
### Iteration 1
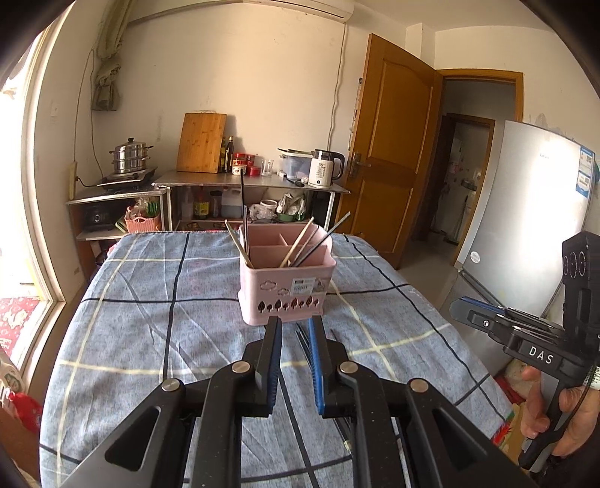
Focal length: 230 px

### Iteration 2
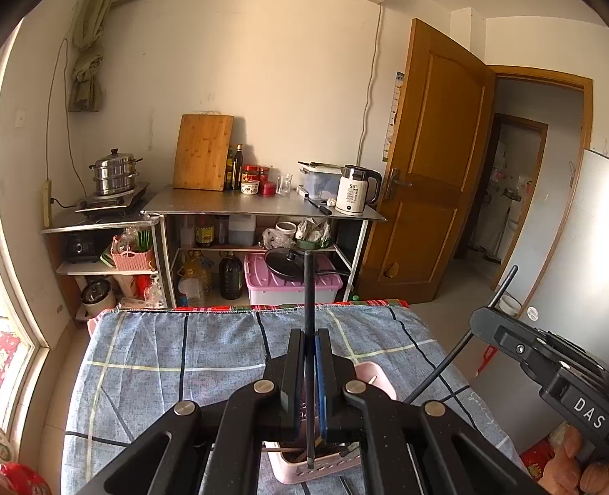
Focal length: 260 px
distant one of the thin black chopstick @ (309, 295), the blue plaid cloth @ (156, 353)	blue plaid cloth
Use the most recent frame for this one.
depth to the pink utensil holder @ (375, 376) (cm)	28.8
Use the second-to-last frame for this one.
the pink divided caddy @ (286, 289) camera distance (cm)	35.9
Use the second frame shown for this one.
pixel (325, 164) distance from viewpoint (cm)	141.5
